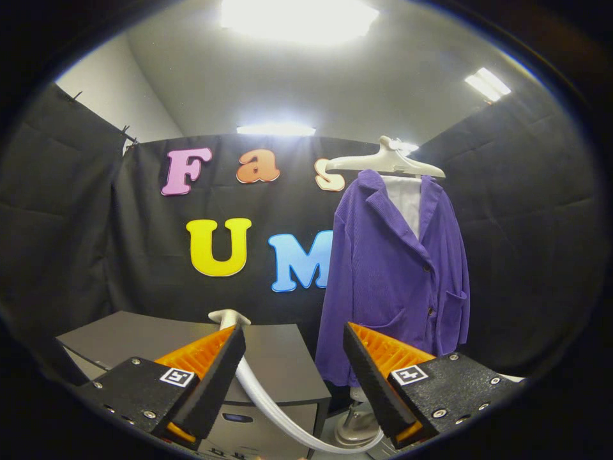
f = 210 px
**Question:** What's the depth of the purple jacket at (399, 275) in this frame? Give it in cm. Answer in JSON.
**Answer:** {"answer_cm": 44.3}

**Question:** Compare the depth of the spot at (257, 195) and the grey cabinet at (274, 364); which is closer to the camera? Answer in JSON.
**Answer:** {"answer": "grey cabinet at (274, 364)"}

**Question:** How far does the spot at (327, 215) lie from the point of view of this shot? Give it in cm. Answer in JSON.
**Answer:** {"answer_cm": 106.1}

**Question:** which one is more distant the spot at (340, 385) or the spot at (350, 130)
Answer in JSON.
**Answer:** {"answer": "spot at (350, 130)"}

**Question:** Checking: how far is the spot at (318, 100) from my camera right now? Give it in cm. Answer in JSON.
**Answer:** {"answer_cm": 191.4}

